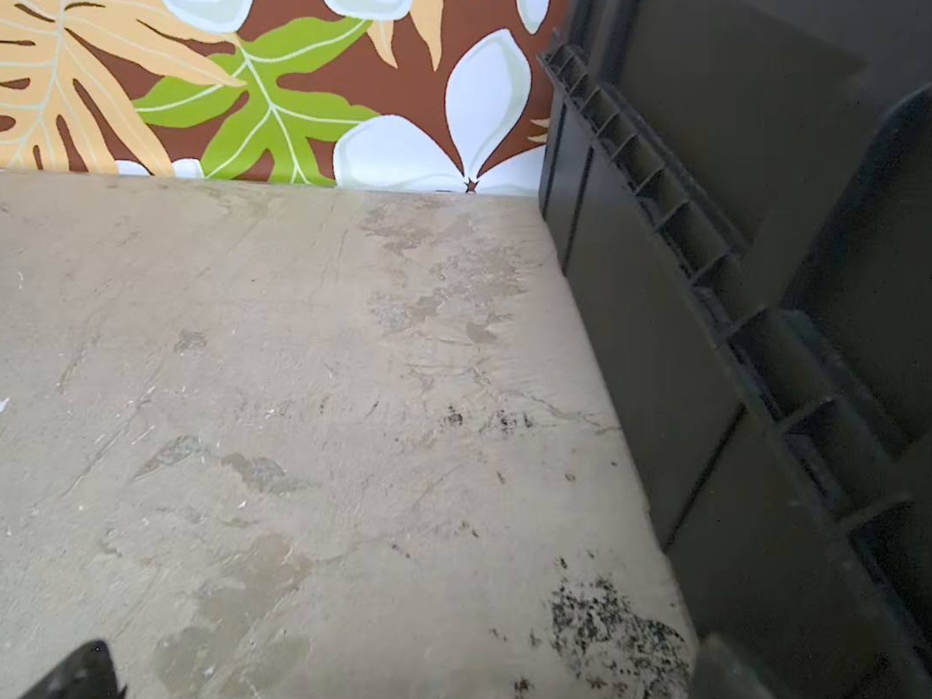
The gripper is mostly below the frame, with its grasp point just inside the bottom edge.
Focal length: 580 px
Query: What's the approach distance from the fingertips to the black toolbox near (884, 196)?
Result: 7.0 cm
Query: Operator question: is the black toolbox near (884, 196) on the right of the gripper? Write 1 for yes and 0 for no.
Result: 1
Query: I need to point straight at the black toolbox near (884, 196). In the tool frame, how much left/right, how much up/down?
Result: 10.9 cm right, 5.6 cm up
